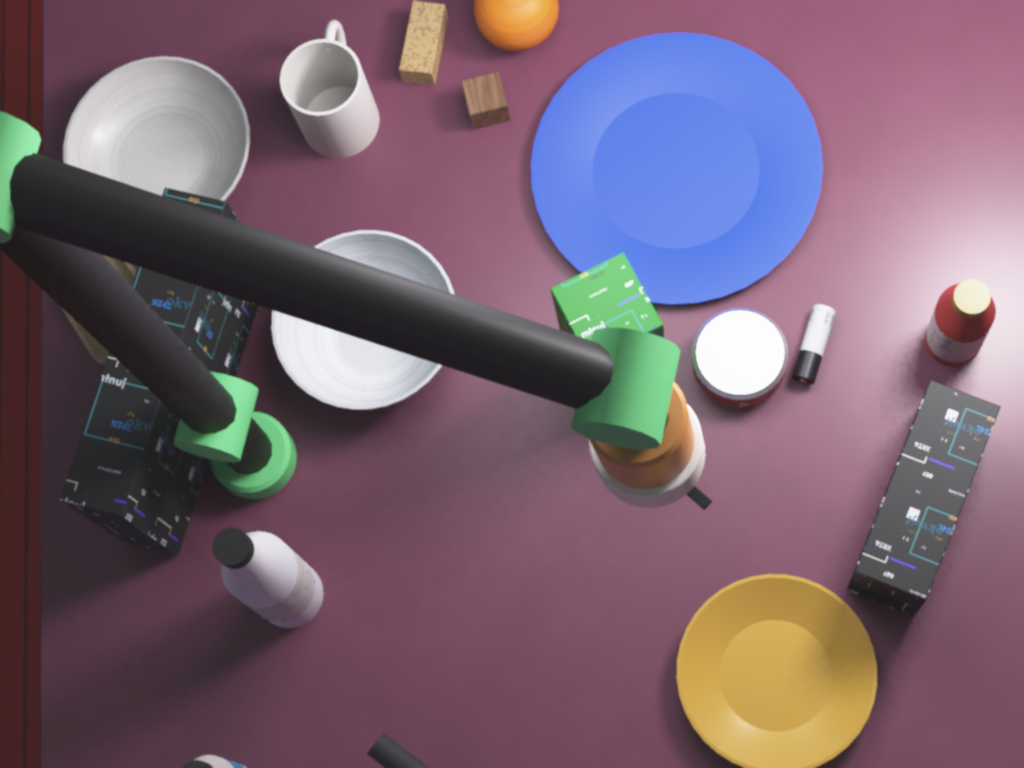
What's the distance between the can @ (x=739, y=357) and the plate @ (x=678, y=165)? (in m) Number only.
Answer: 0.21
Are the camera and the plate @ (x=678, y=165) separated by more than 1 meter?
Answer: yep
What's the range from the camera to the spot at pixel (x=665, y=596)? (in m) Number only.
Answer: 1.70
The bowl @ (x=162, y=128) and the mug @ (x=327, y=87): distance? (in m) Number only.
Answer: 0.16
